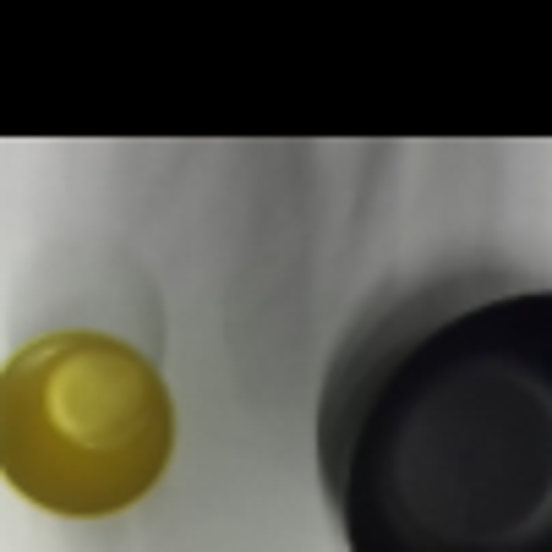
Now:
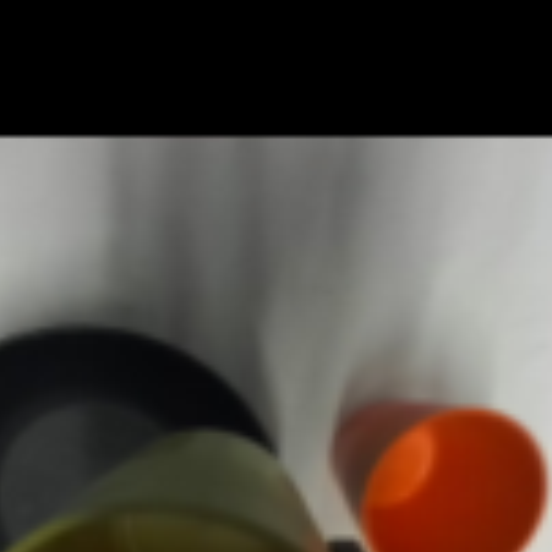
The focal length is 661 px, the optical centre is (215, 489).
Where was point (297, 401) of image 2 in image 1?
out of view
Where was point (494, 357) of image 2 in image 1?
out of view
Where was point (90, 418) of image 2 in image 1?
[478, 388]
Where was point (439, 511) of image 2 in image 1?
out of view
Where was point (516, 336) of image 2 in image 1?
out of view
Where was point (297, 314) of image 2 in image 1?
out of view
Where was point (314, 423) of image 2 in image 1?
out of view
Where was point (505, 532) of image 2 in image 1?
out of view
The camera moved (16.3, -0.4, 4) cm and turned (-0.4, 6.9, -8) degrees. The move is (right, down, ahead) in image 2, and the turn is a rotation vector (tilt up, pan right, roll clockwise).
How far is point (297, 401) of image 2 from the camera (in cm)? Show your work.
Match in image 1: out of view, so can't triangulate
Depth ≈ 33.7 cm
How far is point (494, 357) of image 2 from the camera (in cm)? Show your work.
Match in image 1: out of view, so can't triangulate
Depth ≈ 34.3 cm
